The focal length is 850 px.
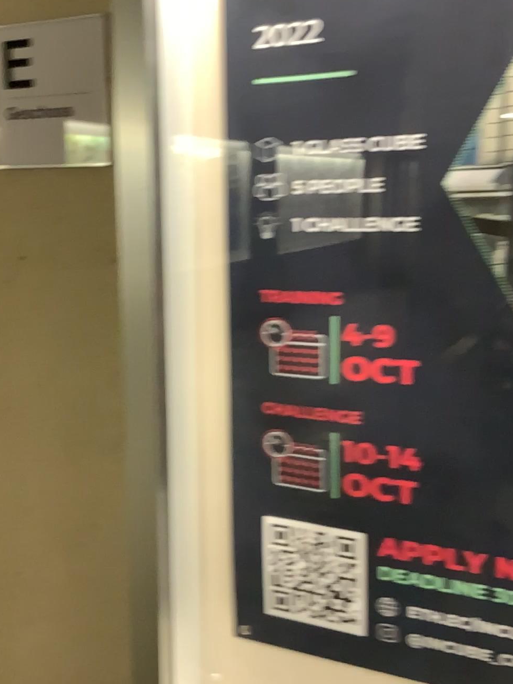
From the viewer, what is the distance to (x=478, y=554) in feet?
3.45

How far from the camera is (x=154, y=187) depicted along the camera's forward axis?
102 centimetres

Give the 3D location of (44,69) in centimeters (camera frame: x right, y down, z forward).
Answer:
(-31, -41, 123)

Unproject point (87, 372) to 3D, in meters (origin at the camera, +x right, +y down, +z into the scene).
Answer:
(-0.26, 0.05, 1.28)

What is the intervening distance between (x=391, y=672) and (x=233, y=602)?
0.75ft

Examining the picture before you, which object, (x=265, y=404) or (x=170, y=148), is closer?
(x=170, y=148)

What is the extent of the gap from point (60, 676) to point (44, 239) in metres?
0.72

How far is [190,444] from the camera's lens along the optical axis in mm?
1191

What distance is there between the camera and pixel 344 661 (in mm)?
1150

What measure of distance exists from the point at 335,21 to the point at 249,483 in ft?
1.99

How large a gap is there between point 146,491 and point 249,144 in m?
0.47

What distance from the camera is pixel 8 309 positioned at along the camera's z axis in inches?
52.6

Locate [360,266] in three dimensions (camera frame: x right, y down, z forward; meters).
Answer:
(0.13, -0.09, 1.05)

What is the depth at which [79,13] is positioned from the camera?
1.20 m

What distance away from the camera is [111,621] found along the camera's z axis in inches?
53.1

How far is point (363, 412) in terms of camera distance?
42.6 inches

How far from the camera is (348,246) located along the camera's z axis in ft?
3.46

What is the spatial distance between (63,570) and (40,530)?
2.9 inches

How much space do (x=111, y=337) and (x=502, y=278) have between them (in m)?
0.55
